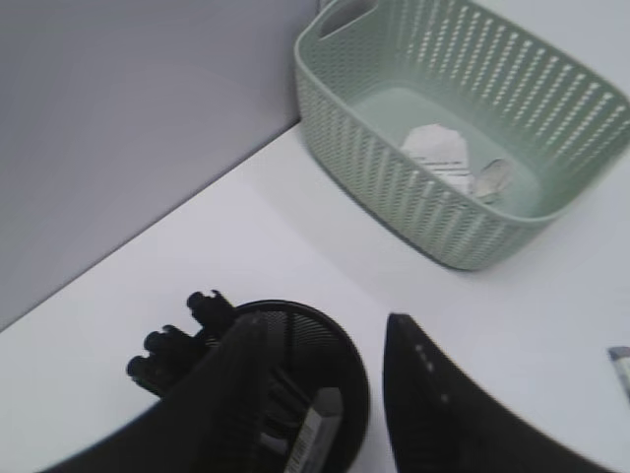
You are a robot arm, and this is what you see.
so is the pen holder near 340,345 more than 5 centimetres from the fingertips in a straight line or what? yep
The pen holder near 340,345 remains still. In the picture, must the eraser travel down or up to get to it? up
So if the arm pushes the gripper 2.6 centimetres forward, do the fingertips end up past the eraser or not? nope
